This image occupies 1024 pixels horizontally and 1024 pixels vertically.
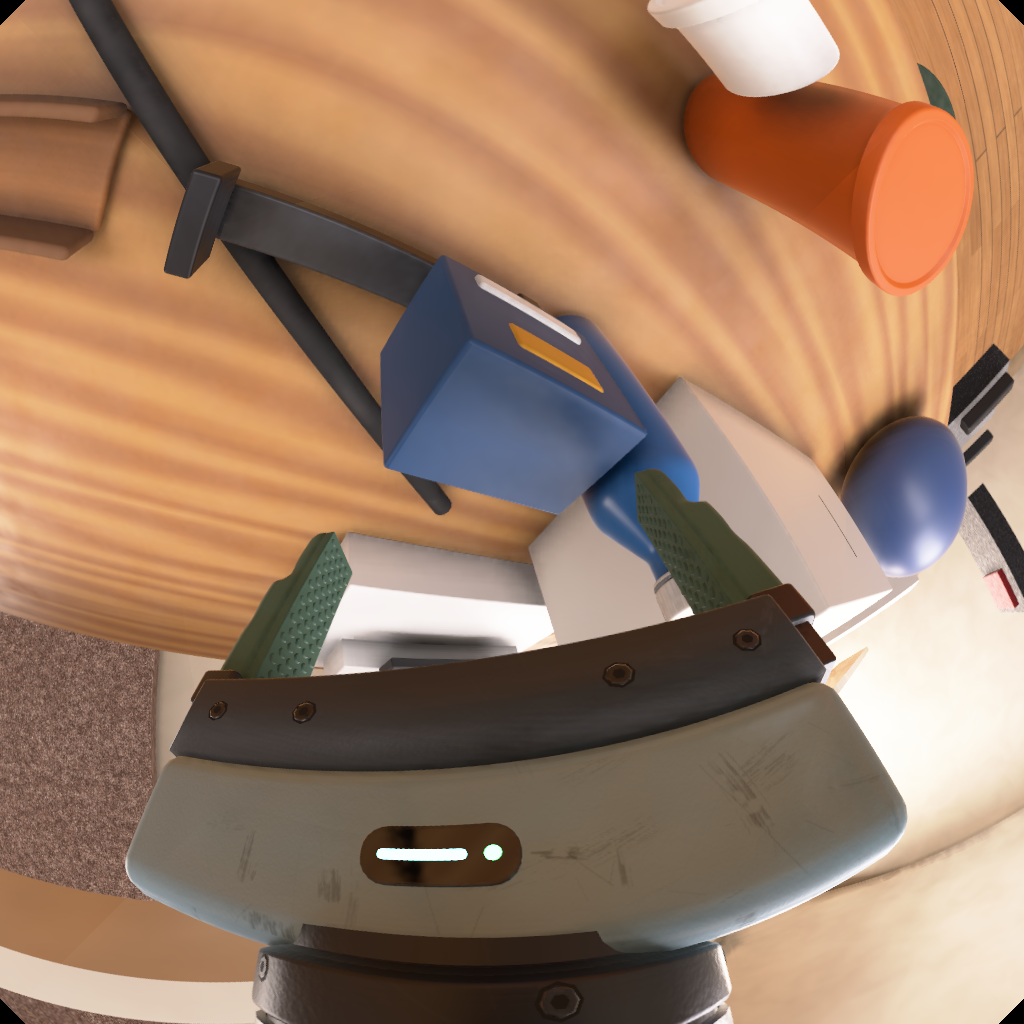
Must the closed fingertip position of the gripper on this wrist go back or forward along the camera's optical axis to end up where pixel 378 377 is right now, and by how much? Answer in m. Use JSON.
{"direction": "forward", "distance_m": 0.114}

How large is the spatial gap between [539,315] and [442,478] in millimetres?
85

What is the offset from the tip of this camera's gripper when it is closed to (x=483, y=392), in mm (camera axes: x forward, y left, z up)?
(-19, -1, 43)

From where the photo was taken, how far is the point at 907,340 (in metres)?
0.336

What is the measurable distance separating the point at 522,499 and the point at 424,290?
10.1cm

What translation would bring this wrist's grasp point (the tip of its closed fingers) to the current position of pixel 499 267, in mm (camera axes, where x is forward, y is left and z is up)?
(71, -2, 150)

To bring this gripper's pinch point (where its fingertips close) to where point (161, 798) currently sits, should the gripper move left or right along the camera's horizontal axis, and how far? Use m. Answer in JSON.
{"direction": "left", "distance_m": 0.047}

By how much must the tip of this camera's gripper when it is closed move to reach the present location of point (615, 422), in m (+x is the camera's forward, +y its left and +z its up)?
(0.006, -0.050, 0.040)

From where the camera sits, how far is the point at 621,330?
0.919ft

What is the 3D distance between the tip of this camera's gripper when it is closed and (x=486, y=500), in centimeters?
25.3

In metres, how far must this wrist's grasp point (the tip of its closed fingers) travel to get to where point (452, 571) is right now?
0.300

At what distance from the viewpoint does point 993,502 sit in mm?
887

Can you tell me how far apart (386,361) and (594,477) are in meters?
0.107

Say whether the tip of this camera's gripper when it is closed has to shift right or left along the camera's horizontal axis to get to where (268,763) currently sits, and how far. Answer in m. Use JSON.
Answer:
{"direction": "left", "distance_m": 0.027}

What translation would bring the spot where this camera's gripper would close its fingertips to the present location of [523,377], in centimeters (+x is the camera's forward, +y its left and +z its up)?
(-2.1, -1.4, 4.8)

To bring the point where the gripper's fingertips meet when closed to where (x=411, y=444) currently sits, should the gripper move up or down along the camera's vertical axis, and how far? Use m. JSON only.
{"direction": "up", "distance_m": 0.028}

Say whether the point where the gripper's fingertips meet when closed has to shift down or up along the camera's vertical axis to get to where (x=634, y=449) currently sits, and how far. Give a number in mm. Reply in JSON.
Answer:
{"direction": "up", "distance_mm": 33}

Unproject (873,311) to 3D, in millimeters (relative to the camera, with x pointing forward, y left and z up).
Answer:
(295, -376, 209)

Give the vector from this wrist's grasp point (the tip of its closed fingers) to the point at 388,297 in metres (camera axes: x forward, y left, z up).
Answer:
(0.049, 0.056, 0.119)

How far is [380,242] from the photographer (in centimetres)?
17.5
